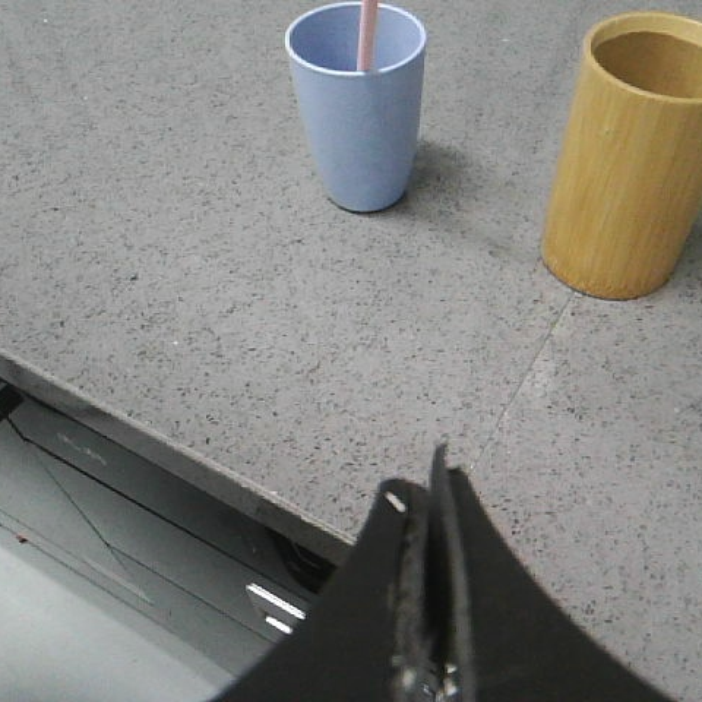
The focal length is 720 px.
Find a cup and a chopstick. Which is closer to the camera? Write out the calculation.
Cup: pixel (359, 104), depth ≈ 39.1 cm
Chopstick: pixel (367, 32), depth ≈ 35.5 cm
Comparison: 35.5 < 39.1
Closer to the camera: chopstick
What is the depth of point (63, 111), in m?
0.537
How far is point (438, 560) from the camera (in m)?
0.093
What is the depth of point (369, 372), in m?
0.385
